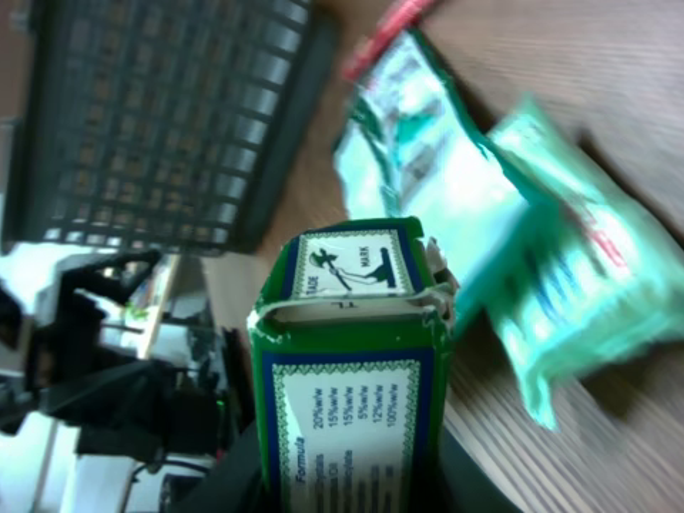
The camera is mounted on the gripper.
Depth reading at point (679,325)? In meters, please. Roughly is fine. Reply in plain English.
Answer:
It's about 0.14 m away.
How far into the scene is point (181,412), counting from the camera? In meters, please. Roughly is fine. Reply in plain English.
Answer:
Its depth is about 0.45 m.
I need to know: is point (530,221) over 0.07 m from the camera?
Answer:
yes
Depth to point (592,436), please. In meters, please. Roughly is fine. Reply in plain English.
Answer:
Depth: 0.17 m.
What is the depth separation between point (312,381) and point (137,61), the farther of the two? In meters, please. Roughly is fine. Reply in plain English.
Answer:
Looks like 0.38 m.
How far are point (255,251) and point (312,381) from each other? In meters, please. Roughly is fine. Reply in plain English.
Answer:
About 0.56 m, straight-line.
